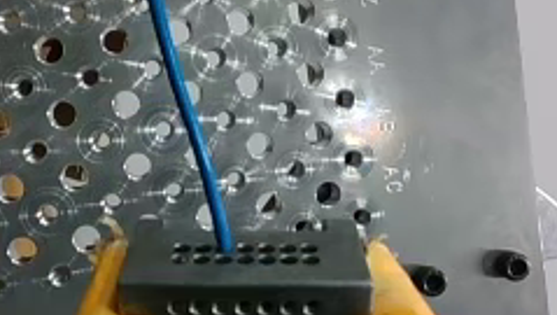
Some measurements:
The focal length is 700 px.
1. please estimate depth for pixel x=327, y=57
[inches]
The camera is 9.0 in from pixel x=327, y=57.
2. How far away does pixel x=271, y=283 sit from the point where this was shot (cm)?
It's about 10.5 cm away.
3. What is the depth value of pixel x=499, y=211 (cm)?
The depth is 24.5 cm.
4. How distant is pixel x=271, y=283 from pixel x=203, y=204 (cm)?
roughly 12.2 cm
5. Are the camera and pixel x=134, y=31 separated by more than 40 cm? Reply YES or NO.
NO
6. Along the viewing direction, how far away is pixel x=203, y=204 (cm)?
Around 22.5 cm.
